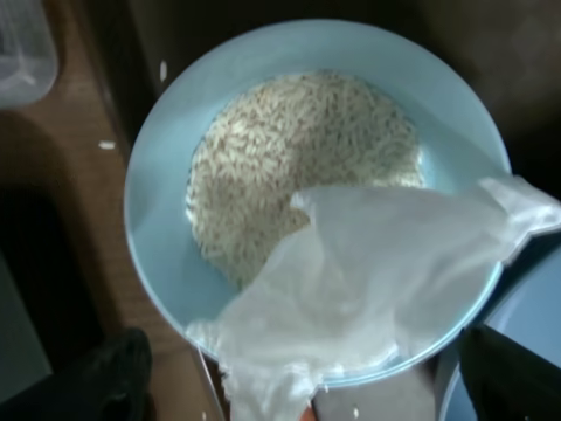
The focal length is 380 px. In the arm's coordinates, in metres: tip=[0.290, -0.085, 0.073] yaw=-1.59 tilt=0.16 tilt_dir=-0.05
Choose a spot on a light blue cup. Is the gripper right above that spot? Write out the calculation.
Light blue cup: pixel (304, 46)
Spot straight below the gripper: (302, 237)
Offset right in the picture ≈ 0.000 m
Offset up in the picture ≈ 0.073 m
Picture right, in the arm's axes = (cos(yaw), sin(yaw)) = (cos(-1.59), sin(-1.59)) = (-0.019, -1.000)
Picture up, in the arm's axes = (-sin(yaw), cos(yaw)) = (1.000, -0.019)
Move = offset right × picture right + offset up × picture up = 0.000 × (-0.019, -1.000) + 0.073 × (1.000, -0.019) = (0.073, -0.001) m
New position = tip + move = (0.290, -0.085) + (0.073, -0.001) = (0.363, -0.086) m
Distance to move = √(0.073² + (-0.001)²) = 0.073 m
Lined up (within 0.02 m)? 0.073 ≥ 0.02, so no
